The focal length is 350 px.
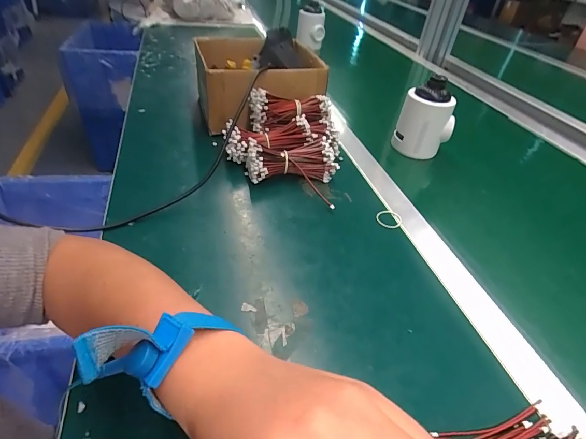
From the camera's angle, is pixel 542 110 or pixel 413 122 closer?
pixel 413 122

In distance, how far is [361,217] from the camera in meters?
0.446

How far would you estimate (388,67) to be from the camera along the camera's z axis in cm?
117.1

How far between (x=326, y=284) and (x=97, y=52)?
1.418 meters

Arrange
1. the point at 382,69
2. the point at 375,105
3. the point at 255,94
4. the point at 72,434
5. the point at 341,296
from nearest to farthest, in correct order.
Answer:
the point at 72,434
the point at 341,296
the point at 255,94
the point at 382,69
the point at 375,105

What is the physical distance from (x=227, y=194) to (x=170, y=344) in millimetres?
319

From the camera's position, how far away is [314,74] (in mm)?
565

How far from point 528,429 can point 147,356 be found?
0.280 meters

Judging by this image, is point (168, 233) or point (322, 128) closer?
point (168, 233)

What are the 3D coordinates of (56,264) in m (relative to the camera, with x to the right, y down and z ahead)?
(-0.173, 0.033, 0.256)

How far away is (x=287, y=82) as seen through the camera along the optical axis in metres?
0.552

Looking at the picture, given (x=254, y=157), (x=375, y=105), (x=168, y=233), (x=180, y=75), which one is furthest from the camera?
(x=375, y=105)

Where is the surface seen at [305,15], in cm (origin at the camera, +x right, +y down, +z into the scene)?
(3.9, -62.9, 107.5)

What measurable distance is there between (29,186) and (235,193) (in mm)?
537

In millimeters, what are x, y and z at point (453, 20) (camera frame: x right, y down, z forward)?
(498, -616, 1083)

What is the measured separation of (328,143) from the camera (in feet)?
1.621

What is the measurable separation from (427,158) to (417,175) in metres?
0.035

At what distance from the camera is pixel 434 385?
0.314m

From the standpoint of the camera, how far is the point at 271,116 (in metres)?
0.535

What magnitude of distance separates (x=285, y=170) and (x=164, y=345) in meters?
0.352

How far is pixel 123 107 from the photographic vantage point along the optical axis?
4.838ft

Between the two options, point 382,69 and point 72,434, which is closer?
point 72,434

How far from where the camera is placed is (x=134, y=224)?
0.402 m
